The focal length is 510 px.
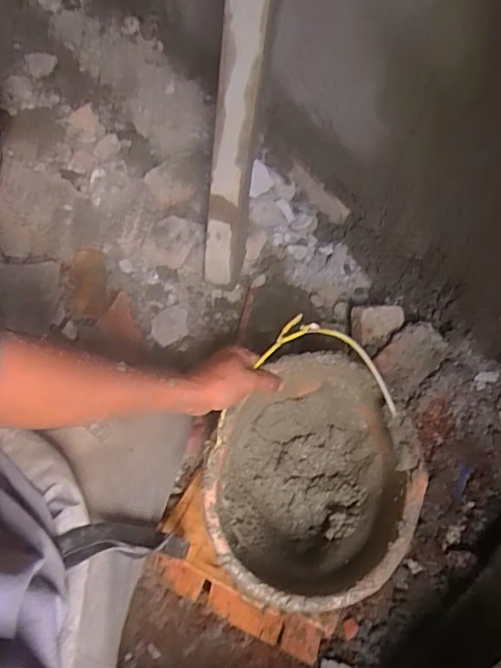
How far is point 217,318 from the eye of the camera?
873mm

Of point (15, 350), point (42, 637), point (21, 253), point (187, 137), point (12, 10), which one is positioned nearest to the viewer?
point (42, 637)

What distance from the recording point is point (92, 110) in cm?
99.3

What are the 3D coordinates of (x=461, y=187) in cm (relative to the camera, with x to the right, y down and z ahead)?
(32.6, -22.6, 77.3)

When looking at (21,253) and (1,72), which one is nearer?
(21,253)

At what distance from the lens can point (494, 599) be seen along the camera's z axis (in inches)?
25.31

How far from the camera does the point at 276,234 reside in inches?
37.03

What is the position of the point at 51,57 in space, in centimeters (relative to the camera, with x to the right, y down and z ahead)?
(-40.2, -56.1, 104.5)

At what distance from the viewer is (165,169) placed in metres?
0.929

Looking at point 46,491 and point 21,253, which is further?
point 21,253

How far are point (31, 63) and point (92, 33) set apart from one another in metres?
0.136

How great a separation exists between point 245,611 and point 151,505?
198 mm

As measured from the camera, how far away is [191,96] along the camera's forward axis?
1.008 m

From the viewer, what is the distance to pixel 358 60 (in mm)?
784

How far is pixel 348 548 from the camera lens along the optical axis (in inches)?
23.16

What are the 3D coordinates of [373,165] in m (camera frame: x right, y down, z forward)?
(0.213, -0.290, 0.870)

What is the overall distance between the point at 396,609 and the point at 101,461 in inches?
16.99

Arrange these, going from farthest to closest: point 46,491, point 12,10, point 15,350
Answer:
point 12,10, point 46,491, point 15,350

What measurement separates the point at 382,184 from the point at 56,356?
0.646 meters

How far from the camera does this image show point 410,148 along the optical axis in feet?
2.634

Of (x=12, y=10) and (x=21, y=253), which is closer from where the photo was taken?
(x=21, y=253)

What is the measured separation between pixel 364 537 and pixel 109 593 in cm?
28.9

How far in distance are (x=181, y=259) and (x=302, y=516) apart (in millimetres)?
478
